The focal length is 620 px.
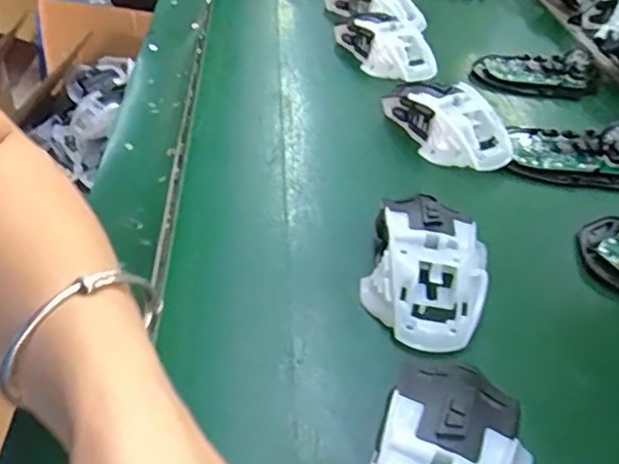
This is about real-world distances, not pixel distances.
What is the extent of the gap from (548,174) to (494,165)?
0.04 meters

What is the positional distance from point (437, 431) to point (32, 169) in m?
0.21

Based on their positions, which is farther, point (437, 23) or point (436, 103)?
point (437, 23)

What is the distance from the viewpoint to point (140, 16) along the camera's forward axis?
1015 mm

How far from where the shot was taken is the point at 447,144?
447mm

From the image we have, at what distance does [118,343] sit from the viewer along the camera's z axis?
0.20 metres

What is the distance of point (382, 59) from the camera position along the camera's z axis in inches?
21.47

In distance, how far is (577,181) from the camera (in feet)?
1.47

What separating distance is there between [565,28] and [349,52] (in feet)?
0.91

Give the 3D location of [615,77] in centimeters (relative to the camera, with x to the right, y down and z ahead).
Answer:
(29.2, -14.8, 59.0)

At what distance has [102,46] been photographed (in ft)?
3.47

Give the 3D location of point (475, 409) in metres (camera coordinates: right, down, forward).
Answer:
(0.071, 0.075, 0.262)

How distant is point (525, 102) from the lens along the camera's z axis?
0.54m

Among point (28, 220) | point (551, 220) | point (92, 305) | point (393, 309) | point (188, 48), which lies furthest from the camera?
point (188, 48)

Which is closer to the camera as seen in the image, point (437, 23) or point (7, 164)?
point (7, 164)

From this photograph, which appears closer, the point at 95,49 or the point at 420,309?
the point at 420,309

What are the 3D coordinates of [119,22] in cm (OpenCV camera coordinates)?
(-31.9, -35.3, 103.8)

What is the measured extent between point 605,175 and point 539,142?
54 mm

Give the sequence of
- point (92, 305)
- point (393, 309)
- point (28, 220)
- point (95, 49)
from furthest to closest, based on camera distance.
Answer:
point (95, 49), point (393, 309), point (28, 220), point (92, 305)

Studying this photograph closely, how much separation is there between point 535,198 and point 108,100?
72.0cm

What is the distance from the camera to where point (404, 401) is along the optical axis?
258 mm

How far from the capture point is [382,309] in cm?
33.0

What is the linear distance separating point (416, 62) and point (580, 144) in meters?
0.17
